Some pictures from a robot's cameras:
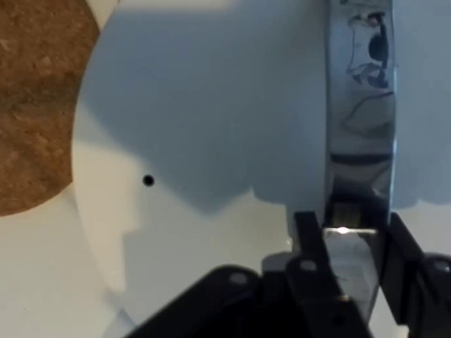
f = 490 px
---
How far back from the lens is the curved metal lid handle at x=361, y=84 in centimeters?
15.1cm
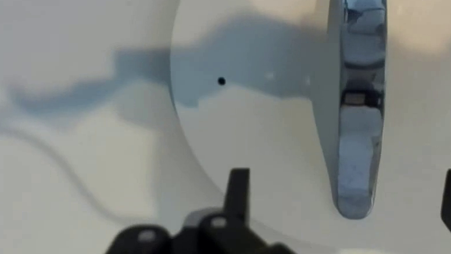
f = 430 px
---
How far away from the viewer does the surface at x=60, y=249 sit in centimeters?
30.3cm
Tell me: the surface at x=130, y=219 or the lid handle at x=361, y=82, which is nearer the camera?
the lid handle at x=361, y=82
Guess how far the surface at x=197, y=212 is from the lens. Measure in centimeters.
26.5cm
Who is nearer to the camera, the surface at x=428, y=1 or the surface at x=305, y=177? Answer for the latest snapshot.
the surface at x=428, y=1
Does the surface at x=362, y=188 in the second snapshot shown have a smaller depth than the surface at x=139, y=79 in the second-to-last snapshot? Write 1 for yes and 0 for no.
0
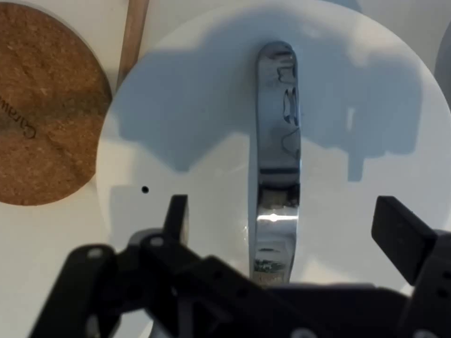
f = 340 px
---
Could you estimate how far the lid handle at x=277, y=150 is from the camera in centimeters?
16.7cm
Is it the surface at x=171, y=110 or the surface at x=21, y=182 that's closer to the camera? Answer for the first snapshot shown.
the surface at x=171, y=110
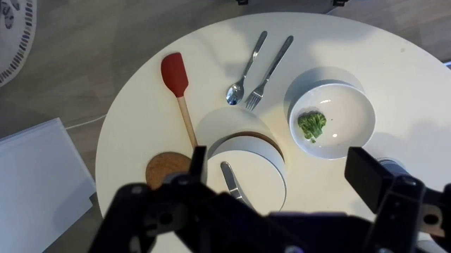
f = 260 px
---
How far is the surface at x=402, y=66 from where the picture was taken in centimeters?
54.7cm
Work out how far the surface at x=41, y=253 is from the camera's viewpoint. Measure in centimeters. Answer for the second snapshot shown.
30.7cm
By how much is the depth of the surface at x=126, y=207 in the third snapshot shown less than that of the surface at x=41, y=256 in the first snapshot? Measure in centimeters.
13.2cm
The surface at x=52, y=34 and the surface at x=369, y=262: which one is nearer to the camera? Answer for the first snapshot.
the surface at x=369, y=262
